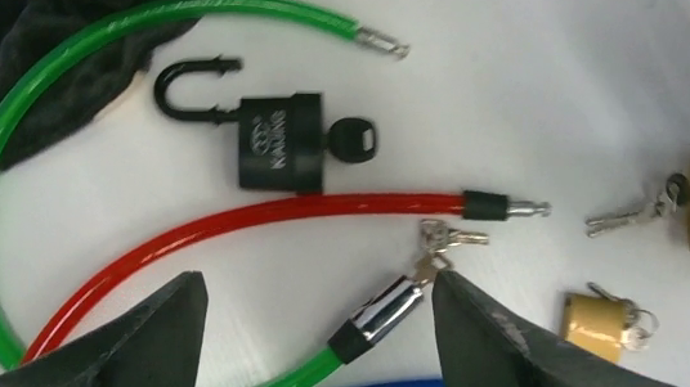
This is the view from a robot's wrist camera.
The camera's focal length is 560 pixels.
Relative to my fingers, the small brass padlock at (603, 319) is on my right.
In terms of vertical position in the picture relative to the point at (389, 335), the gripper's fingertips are further up.
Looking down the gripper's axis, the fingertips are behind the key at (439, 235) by 11 centimetres.
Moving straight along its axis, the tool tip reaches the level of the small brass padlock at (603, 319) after 7 centimetres.
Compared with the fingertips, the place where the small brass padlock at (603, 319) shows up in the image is lower.
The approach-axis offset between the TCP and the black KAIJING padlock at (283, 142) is 14 centimetres.
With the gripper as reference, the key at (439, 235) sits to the right.
